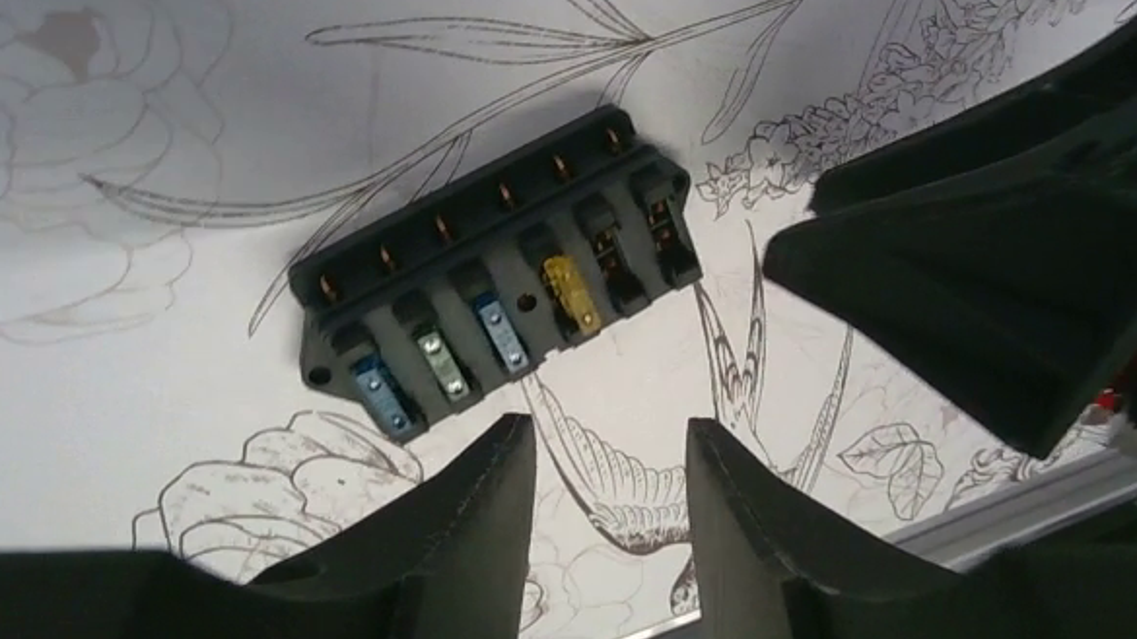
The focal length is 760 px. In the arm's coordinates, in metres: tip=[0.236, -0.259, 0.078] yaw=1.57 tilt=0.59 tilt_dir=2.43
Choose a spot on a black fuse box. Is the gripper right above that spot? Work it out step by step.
Black fuse box: pixel (510, 267)
Where the gripper would land: (522, 345)
Offset right in the picture ≈ 0.000 m
Offset up in the picture ≈ 0.018 m
Picture right, in the arm's axes = (cos(yaw), sin(yaw)) = (cos(1.57), sin(1.57)) = (0.001, 1.000)
Picture up, in the arm's axes = (-sin(yaw), cos(yaw)) = (-1.000, 0.001)
Move = offset right · picture right + offset up · picture up = 0.000 · (0.001, 1.000) + 0.018 · (-1.000, 0.001) = (-0.018, 0.000) m
Target = tip + move = (0.236, -0.259) + (-0.018, 0.000) = (0.218, -0.259) m
Length of the move = √((-0.018)² + 0.000²) = 0.018 m
Lined up (within 0.02 m)? 0.018 < 0.02, so yes
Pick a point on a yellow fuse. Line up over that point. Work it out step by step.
Yellow fuse: pixel (562, 276)
Where the gripper would land: (522, 345)
Offset right in the picture ≈ 0.012 m
Offset up in the picture ≈ 0.015 m
Picture right, in the arm's axes = (cos(yaw), sin(yaw)) = (cos(1.57), sin(1.57)) = (0.001, 1.000)
Picture up, in the arm's axes = (-sin(yaw), cos(yaw)) = (-1.000, 0.001)
Move = offset right · picture right + offset up · picture up = 0.012 · (0.001, 1.000) + 0.015 · (-1.000, 0.001) = (-0.015, 0.012) m
Target = tip + move = (0.236, -0.259) + (-0.015, 0.012) = (0.221, -0.247) m
Length of the move = √((-0.015)² + 0.012²) = 0.019 m
Lined up before moving (within 0.02 m)? 0.019 < 0.02, so yes
